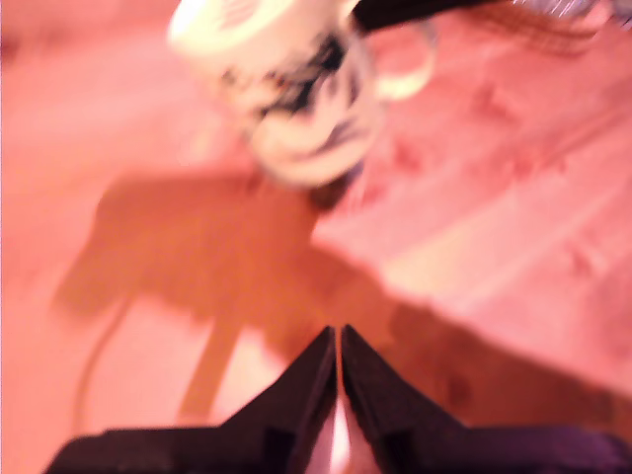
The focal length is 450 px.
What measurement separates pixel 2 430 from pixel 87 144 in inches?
7.15

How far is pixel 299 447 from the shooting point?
7.7 centimetres

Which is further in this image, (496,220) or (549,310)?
(496,220)

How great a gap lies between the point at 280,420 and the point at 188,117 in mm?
301

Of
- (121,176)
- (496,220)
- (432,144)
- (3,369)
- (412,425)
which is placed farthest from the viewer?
(432,144)

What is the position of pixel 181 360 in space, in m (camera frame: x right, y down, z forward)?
(-0.077, 0.062, 0.239)

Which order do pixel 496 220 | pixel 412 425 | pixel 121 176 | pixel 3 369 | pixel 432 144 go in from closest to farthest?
1. pixel 412 425
2. pixel 3 369
3. pixel 121 176
4. pixel 496 220
5. pixel 432 144

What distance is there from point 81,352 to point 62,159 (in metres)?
0.134

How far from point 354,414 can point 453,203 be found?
272 millimetres

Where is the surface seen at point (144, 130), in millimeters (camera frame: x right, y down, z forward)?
(-130, -82, 319)

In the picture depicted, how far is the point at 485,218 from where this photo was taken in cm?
35.0

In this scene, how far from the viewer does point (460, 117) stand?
41.4 cm

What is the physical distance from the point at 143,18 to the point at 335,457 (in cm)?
37.9

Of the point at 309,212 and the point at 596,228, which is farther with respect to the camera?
the point at 596,228

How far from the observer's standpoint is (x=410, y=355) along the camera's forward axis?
270mm

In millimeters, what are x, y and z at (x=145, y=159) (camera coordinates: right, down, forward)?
(-123, -59, 306)

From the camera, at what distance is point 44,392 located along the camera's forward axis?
8.50 inches

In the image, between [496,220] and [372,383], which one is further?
[496,220]

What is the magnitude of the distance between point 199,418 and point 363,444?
15.4 centimetres

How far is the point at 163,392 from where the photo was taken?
0.748ft

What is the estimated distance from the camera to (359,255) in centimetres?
30.3

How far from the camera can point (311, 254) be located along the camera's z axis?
29.5 centimetres

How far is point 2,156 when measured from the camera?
11.09 inches
